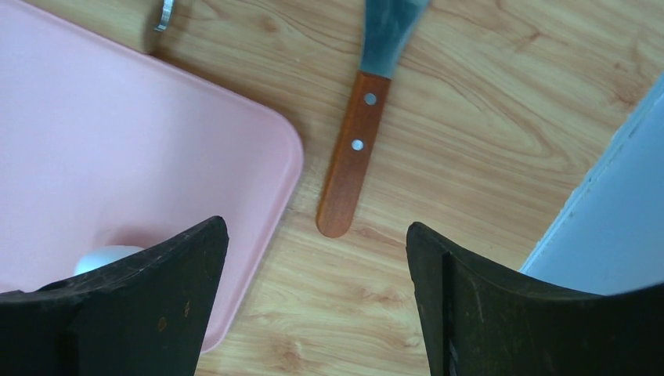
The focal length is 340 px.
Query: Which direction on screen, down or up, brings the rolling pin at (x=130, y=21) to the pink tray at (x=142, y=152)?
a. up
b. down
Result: b
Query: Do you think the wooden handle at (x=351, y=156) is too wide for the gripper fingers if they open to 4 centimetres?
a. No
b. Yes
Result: a
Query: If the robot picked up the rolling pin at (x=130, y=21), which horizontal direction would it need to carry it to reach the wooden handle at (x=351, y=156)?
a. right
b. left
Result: a
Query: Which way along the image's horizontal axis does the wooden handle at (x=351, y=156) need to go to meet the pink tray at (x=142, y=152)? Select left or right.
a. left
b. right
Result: a
